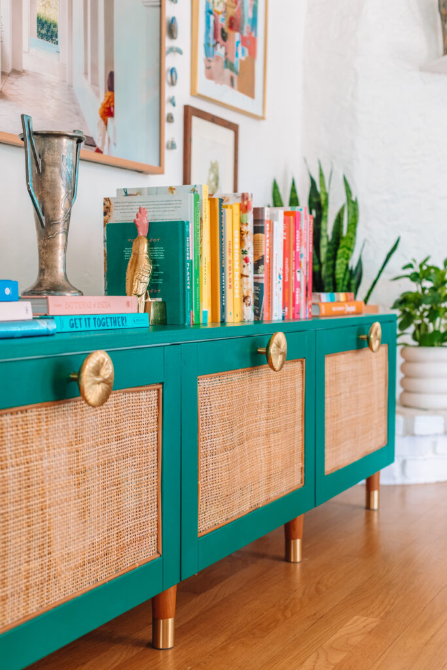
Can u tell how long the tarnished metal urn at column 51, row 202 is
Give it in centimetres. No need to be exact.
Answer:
I'd put the tarnished metal urn at column 51, row 202 at 31 cm.
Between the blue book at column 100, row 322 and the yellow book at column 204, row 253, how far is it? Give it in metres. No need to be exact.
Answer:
Looks like 0.44 m.
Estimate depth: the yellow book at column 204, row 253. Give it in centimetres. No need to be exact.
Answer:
Close to 222 cm.
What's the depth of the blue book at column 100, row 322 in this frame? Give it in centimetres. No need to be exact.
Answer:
Its depth is about 185 cm.
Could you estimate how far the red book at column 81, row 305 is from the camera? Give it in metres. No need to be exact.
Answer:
Roughly 1.84 m.
